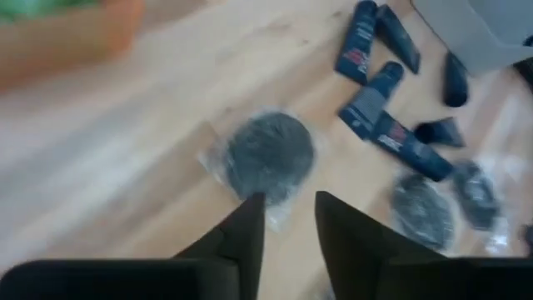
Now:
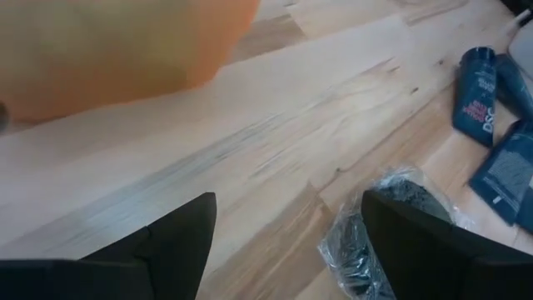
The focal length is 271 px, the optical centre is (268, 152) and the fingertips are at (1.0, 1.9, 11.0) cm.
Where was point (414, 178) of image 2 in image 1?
[288, 112]
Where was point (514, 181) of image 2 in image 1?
[369, 109]
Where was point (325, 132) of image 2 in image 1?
[220, 82]
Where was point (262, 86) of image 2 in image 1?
[170, 51]
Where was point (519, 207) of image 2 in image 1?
[372, 127]
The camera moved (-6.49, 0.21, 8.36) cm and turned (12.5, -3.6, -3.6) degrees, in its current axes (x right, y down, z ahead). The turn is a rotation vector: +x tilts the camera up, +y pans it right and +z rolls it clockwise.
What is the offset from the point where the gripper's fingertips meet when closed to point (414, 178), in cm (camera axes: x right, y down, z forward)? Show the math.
Same point in image 1: (288, 112)
Lens distortion: small
With the camera's turn undone = (288, 112) rotated by (-12.5, 3.6, 3.6) degrees = (306, 173)
Parallax in x = 306 − 414 = -108 px
Pixels from centre = 306 − 268 = 38 px
Depth = (focal length × move right − pixels from centre × move ahead) / parallax = (271 × (-6.49) − 38 × 8.36) / (-108) = (-1758.79 − 317.68) / (-108) = -2076.47 / (-108) = 19.2 cm
Right of the camera = (x − centre x) × depth / focal length = (414 − 268) × 19.2 / 271 = 10.3 cm
Down from the camera = (y − centre y) × depth / focal length = (178 − 152) × 19.2 / 271 = 1.8 cm
Offset = (right, down, depth) − fingertips = (10.3, 1.8, 19.2) − (1.0, 1.9, 11.0) = (9.3, -0.1, 8.2) cm
Between the fingers? no
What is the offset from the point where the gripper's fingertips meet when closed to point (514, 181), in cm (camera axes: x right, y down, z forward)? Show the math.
Same point in image 1: (369, 109)
Lens distortion: small
With the camera's turn undone = (369, 109) rotated by (-12.5, 3.6, 3.6) degrees = (389, 175)
Parallax in x = 389 − 514 = -125 px
Pixels from centre = 389 − 268 = 121 px
Depth = (focal length × move right − pixels from centre × move ahead) / parallax = (271 × (-6.49) − 121 × 8.36) / (-125) = (-1758.79 − 1011.56) / (-125) = -2770.35 / (-125) = 22.2 cm
Right of the camera ≈ 20.5 cm
Down from the camera ≈ 2.4 cm
Offset = (right, down, depth) − fingertips = (20.5, 2.4, 22.2) − (1.0, 1.9, 11.0) = (19.5, 0.5, 11.2) cm
Between the fingers? no
